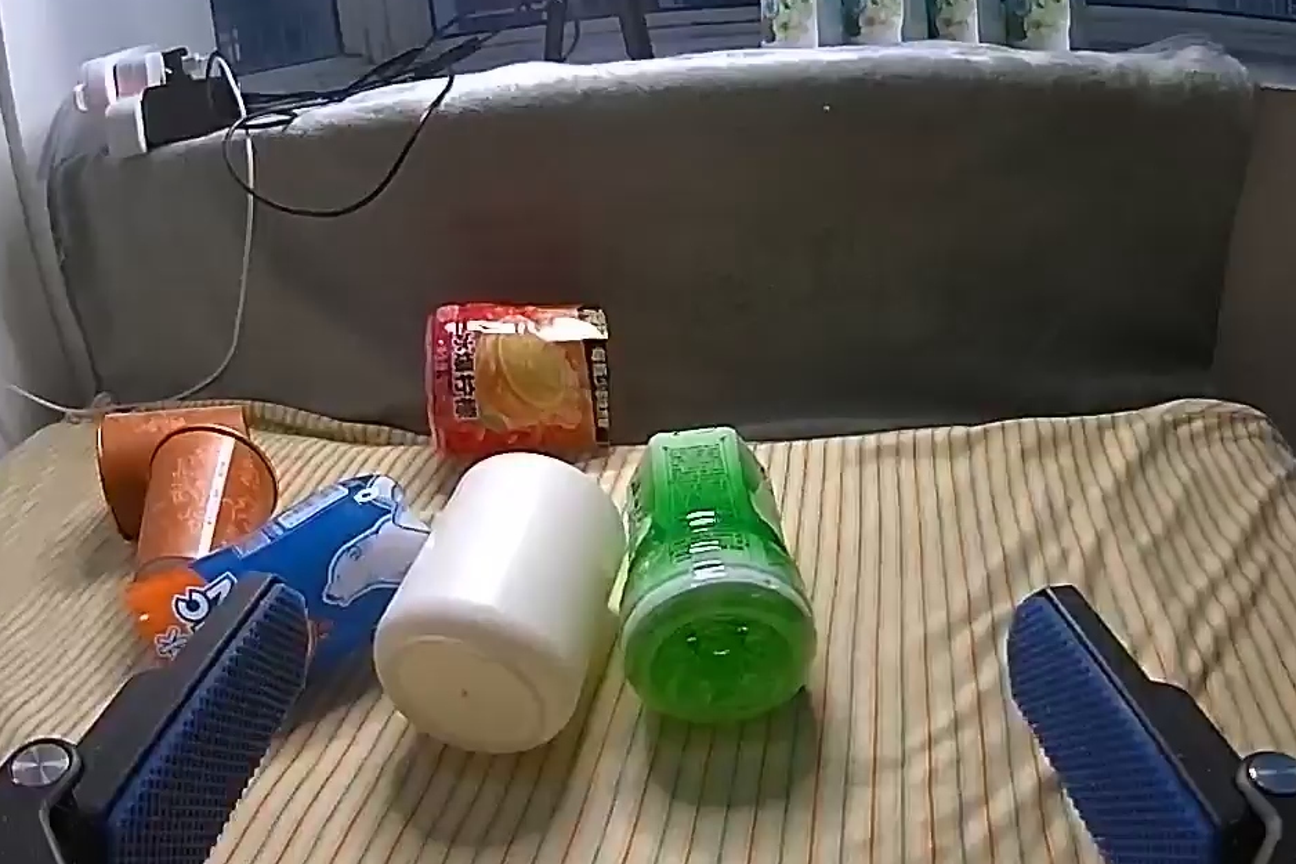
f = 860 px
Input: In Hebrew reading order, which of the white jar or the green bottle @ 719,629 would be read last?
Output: the white jar
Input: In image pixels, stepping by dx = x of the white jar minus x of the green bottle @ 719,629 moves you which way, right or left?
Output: left
